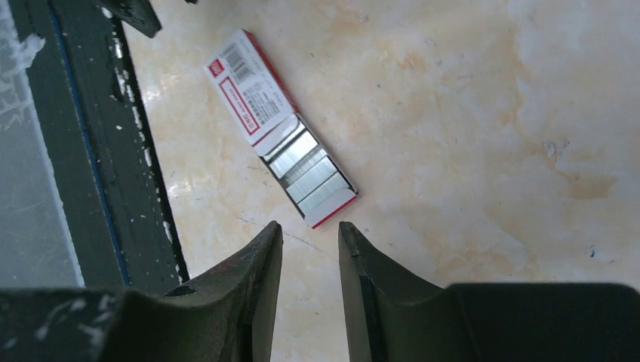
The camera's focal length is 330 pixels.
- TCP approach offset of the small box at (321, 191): 50 mm
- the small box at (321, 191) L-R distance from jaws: Right 5 mm
